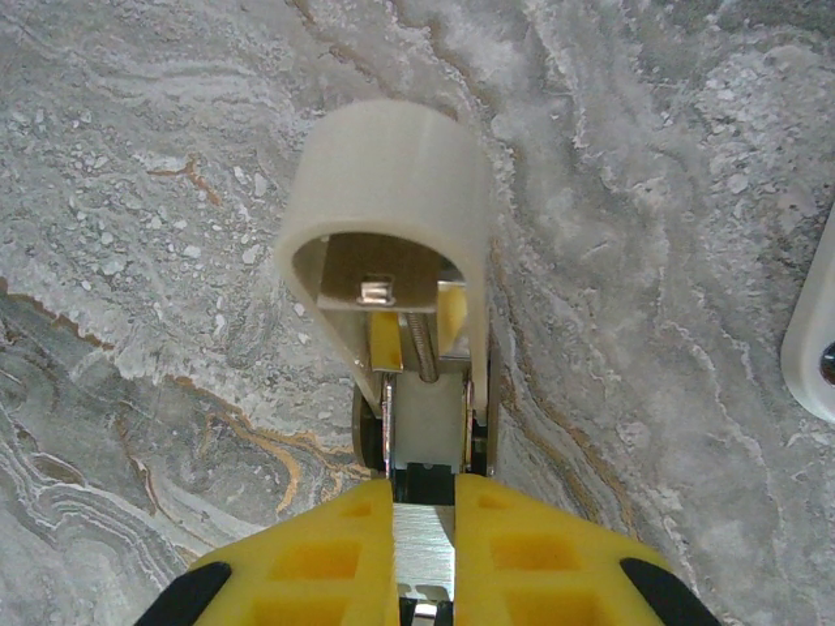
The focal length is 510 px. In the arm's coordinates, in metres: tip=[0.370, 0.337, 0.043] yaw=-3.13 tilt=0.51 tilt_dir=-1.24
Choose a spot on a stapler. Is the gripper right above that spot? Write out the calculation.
Stapler: at (393, 196)
Spot straight below the gripper: (427, 500)
Offset right in the picture ≈ 0.007 m (as if seen from straight overhead; perspective puts the point's pixel left of the landing spot)
Offset up in the picture ≈ 0.044 m
Picture right, in the arm's axes = (cos(yaw), sin(yaw)) = (cos(-3.13), sin(-3.13)) = (-1.000, -0.012)
Picture up, in the arm's axes = (-sin(yaw), cos(yaw)) = (0.012, -1.000)
Move = offset right × picture right + offset up × picture up = 0.007 × (-1.000, -0.012) + 0.044 × (0.012, -1.000) = (-0.006, -0.044) m
Goal = tip + move = (0.370, 0.337) + (-0.006, -0.044) = (0.364, 0.293) m
Distance to move = √((-0.006)² + (-0.044)²) = 0.044 m
Lined up (within 0.02 m)? 0.044 ≥ 0.02, so no
